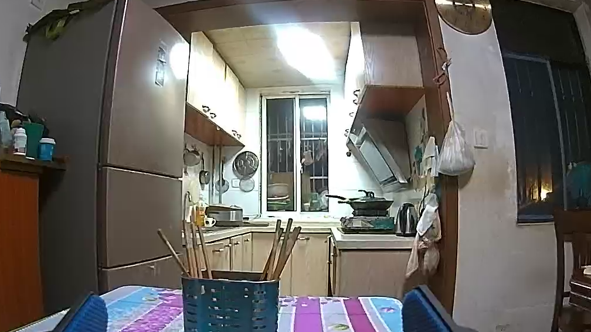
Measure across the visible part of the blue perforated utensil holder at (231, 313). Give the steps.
Actual span ≈ 14.1 cm
Opposite edges: (183, 319), (277, 319)
Span in the image = 277 - 183 = 94 px
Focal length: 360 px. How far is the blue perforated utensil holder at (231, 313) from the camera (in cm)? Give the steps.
Depth = focal length · actual span / span in the image = 360 · 14.1 / 94 = 54.0 cm
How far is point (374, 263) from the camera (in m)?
1.845
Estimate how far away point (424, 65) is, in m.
1.779
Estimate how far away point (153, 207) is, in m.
1.405
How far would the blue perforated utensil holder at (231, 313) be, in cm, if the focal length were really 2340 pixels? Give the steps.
Depth = focal length · actual span / span in the image = 2340 · 14.1 / 94 = 351.0 cm
